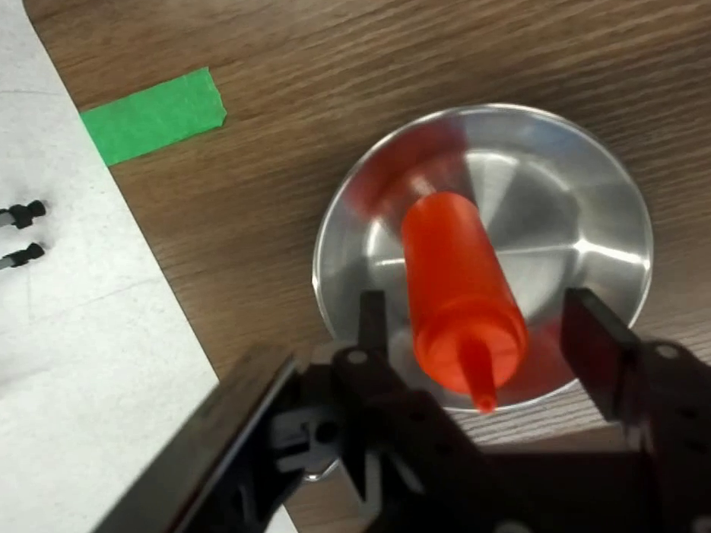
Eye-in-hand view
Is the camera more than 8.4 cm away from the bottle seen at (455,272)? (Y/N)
Y.
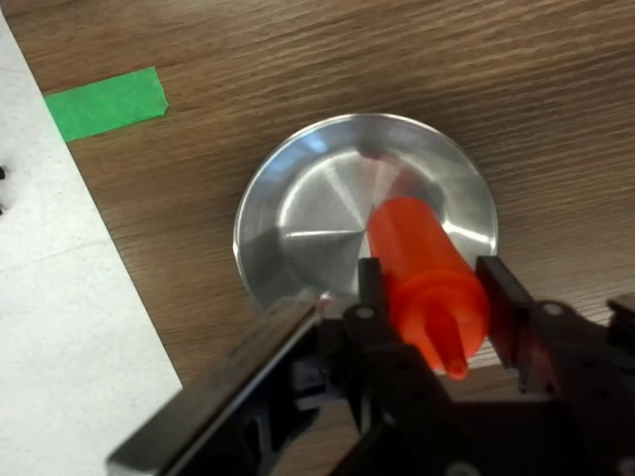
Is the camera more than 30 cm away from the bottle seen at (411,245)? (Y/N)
N.
